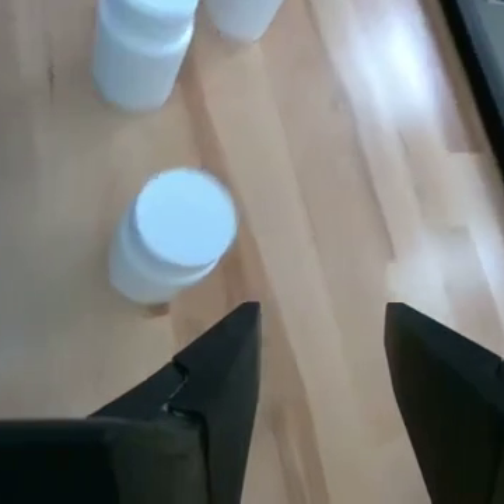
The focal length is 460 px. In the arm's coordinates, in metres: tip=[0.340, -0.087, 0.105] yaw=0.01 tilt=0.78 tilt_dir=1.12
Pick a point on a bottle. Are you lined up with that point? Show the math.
Bottle: pixel (171, 234)
Where the gripper would land, going straight down: (206, 364)
Offset right in the picture ≈ -0.032 m
Offset up in the picture ≈ 0.037 m
Picture right, in the arm's axes = (cos(yaw), sin(yaw)) = (cos(0.01), sin(0.01)) = (1.000, 0.010)
Picture up, in the arm's axes = (-sin(yaw), cos(yaw)) = (-0.010, 1.000)
Move = offset right * picture right + offset up * picture up = -0.032 * (1.000, 0.010) + 0.037 * (-0.010, 1.000) = (-0.032, 0.037) m
Target = tip + move = (0.340, -0.087) + (-0.032, 0.037) = (0.308, -0.050) m
Length of the move = sqrt((-0.032)^2 + 0.037^2) = 0.049 m
Lined up (within 0.02 m)? 0.049 >= 0.02, so no
